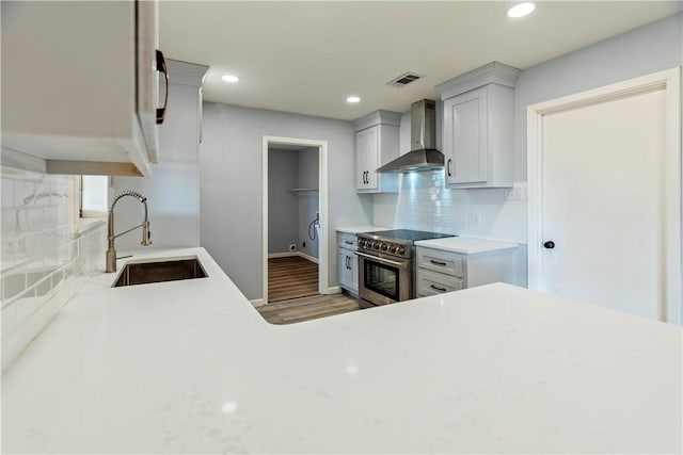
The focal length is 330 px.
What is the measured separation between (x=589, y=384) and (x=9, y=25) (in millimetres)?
1100

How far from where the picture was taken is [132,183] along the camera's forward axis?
2531 mm

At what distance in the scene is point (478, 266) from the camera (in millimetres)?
2643

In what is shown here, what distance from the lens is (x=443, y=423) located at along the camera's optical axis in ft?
1.75

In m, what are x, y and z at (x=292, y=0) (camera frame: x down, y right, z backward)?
(-1.25, -0.27, -1.80)

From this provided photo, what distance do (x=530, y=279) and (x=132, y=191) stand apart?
3.27 meters

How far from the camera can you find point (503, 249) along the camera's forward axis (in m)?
2.77

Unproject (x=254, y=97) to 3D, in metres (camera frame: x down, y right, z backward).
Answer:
(-1.35, -0.90, -3.39)

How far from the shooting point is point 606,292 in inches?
90.7

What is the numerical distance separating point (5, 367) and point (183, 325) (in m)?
0.37

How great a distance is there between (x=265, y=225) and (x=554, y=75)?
10.1 feet

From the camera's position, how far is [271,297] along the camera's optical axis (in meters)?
4.23

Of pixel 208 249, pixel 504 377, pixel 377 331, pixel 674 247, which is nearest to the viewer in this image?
pixel 504 377

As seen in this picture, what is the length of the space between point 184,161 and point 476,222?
272 centimetres

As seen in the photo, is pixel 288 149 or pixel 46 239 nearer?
pixel 46 239

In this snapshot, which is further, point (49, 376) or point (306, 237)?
point (306, 237)

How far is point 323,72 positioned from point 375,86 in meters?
0.60

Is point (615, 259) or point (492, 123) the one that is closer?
point (615, 259)

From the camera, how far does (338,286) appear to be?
4.41 m

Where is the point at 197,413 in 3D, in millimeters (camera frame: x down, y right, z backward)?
(319, -245, -559)

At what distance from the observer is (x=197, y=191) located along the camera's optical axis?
9.09 feet

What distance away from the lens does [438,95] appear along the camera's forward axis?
3436 mm

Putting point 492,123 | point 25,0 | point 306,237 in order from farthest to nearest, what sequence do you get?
1. point 306,237
2. point 492,123
3. point 25,0
